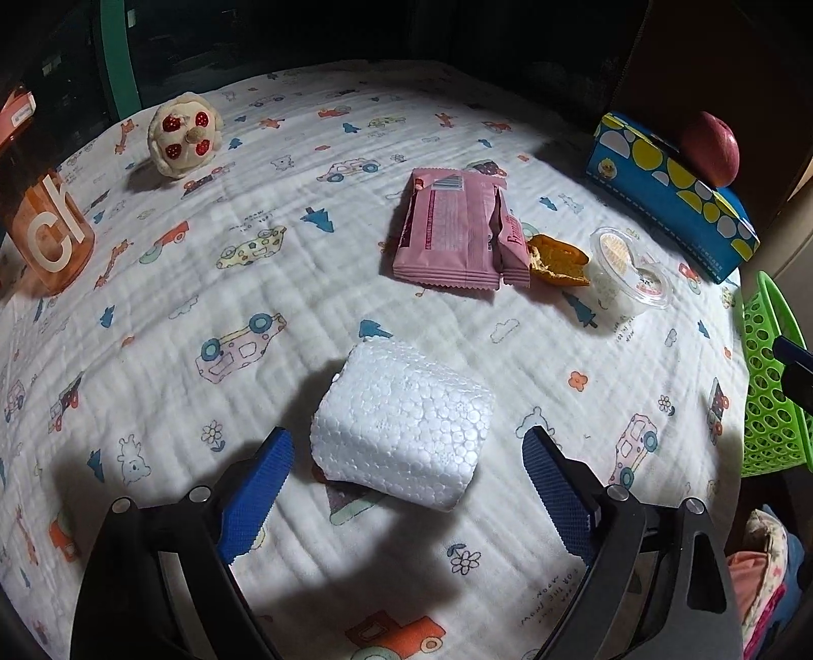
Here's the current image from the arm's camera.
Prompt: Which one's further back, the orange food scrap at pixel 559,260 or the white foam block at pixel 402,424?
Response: The orange food scrap lies farther out.

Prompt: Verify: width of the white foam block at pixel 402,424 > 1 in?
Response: Yes

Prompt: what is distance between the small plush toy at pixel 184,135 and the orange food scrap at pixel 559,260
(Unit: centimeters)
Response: About 32.2 cm.

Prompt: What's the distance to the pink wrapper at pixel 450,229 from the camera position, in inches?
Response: About 6.7 in from the camera.

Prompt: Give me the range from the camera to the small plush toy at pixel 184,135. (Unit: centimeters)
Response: Around 17.6 cm.

